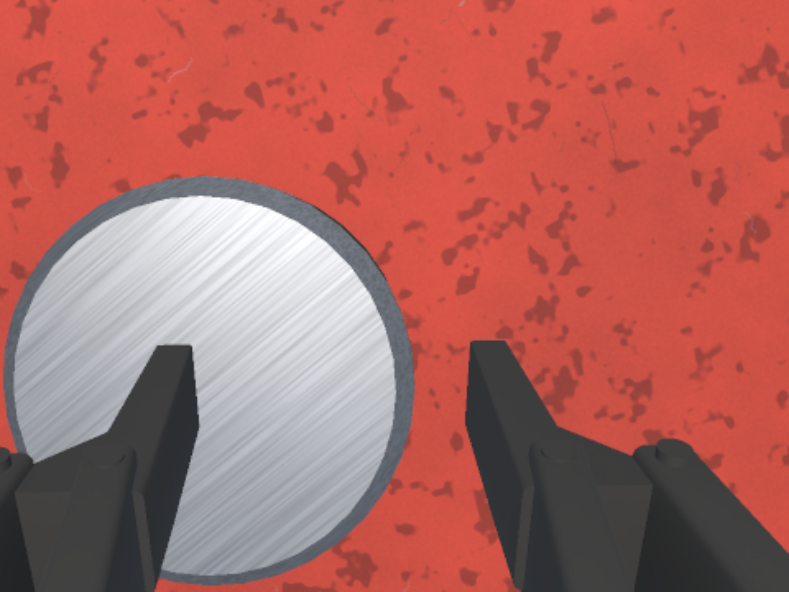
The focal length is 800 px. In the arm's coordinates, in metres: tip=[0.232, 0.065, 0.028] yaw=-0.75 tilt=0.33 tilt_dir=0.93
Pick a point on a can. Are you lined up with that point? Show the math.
Can: pixel (260, 364)
Going straight down, the gripper lands at: (334, 370)
Gap right in the image ≈ -0.014 m
Gap up in the image ≈ 0.002 m
Image right, in the arm's axes = (cos(yaw), sin(yaw)) = (cos(-0.75), sin(-0.75)) = (0.732, -0.682)
Image up, in the arm's axes = (-sin(yaw), cos(yaw)) = (0.682, 0.732)
Move = gap right · image right + gap up · image up = -0.014 · (0.732, -0.682) + 0.002 · (0.682, 0.732) = (-0.009, 0.011) m
Goal = tip + move = (0.232, 0.065) + (-0.009, 0.011) = (0.223, 0.076) m
Distance to move = √((-0.009)² + 0.011²) = 0.014 m
Lined up (within 0.02 m)? 0.014 < 0.02, so yes
